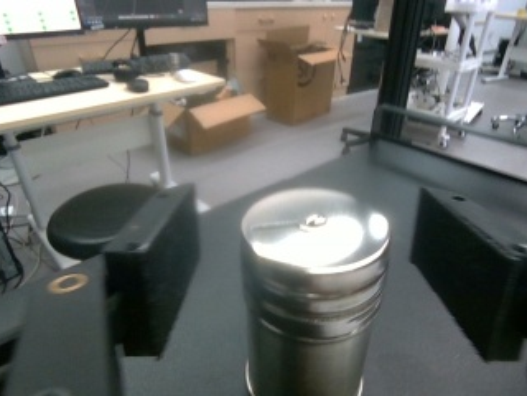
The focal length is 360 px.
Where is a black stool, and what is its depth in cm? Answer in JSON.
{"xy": [97, 216], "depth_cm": 90.4}
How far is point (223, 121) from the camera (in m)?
2.11
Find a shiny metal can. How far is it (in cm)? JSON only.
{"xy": [313, 289], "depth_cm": 8.2}
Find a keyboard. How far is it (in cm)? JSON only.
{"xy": [27, 91], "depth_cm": 111.3}
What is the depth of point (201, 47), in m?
2.42
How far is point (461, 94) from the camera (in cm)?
283.4
